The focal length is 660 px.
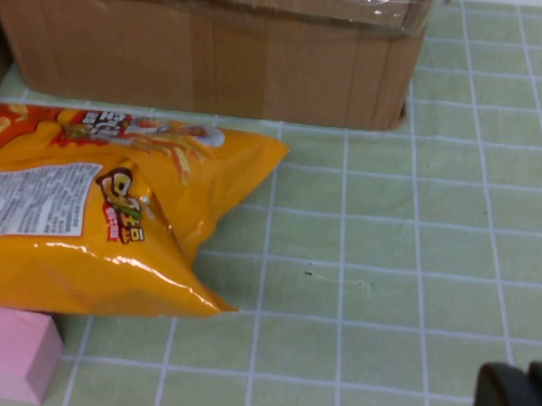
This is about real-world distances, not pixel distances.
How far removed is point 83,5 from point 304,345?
247 millimetres

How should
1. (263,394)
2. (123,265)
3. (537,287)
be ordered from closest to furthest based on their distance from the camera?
(123,265), (263,394), (537,287)

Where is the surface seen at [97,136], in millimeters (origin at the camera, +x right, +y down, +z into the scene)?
(-92, -35, 352)

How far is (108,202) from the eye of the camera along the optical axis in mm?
301

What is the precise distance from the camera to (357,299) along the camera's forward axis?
387mm

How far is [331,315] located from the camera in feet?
1.242

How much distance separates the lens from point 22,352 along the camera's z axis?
321 millimetres

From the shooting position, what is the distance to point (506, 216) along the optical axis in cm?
43.3

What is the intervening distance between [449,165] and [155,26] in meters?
0.216

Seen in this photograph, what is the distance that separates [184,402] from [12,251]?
118mm

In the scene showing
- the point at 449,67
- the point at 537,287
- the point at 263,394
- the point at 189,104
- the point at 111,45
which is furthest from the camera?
the point at 449,67

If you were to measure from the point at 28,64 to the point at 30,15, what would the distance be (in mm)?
45

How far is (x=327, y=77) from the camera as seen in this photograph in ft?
1.438

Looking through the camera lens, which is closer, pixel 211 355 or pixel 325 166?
pixel 211 355

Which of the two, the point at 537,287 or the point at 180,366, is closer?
the point at 180,366

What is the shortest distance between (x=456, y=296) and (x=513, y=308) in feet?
0.107

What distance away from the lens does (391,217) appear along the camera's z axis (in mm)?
427

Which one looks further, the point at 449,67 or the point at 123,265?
the point at 449,67

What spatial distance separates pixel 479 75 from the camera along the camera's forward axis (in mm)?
521

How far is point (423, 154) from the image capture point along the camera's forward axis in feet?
1.523

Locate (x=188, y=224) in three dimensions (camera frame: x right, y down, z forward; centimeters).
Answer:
(-4.3, 1.1, 34.5)

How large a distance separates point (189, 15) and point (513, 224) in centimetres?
24.3

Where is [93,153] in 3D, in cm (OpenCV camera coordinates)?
(-8.7, -2.4, 32.6)
